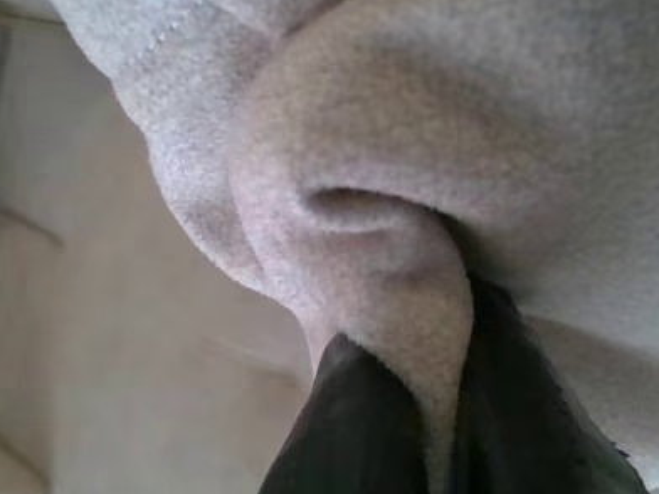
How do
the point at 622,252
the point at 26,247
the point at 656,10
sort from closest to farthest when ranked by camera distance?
the point at 656,10 → the point at 622,252 → the point at 26,247

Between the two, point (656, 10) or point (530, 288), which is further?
point (530, 288)

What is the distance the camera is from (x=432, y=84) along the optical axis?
61 millimetres

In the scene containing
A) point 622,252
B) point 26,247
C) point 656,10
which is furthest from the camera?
point 26,247

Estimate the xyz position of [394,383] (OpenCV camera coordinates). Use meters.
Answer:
(0.006, 0.013, 0.063)

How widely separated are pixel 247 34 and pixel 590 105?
0.118 ft

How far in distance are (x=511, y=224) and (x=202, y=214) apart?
46mm

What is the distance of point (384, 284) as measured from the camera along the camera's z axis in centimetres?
6.6

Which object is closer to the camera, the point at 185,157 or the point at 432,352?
the point at 432,352

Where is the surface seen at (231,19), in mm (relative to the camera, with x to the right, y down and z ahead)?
(-10, -24, 73)

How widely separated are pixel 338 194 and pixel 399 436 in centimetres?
2.4

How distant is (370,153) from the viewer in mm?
63

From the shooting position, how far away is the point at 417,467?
0.196 ft

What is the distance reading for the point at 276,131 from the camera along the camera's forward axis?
6.7 centimetres

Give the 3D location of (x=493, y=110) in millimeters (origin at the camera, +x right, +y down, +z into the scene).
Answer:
(15, -12, 61)

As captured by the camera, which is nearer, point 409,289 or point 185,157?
point 409,289

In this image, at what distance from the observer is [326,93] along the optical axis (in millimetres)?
63

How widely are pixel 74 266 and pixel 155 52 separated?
2.855ft

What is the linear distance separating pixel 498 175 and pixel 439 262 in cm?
1.0

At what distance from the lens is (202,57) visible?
0.079 meters

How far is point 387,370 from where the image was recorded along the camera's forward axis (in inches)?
2.54

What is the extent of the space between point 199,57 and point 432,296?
3.9 cm

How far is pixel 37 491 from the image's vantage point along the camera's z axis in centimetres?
88.1
